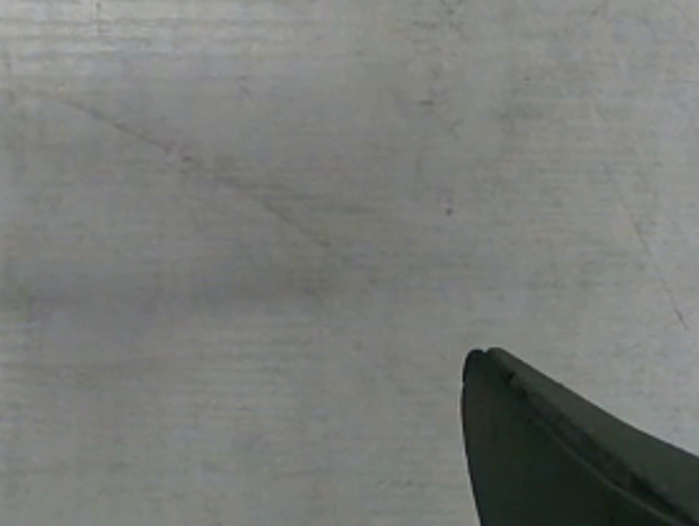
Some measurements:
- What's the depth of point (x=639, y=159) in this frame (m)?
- 0.253 m
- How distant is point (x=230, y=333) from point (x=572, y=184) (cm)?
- 9.1 cm
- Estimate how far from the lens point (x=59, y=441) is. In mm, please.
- 234 mm
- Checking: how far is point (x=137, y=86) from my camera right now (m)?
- 0.221 m
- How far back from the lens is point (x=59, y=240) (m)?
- 0.224 m
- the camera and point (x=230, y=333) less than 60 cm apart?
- yep
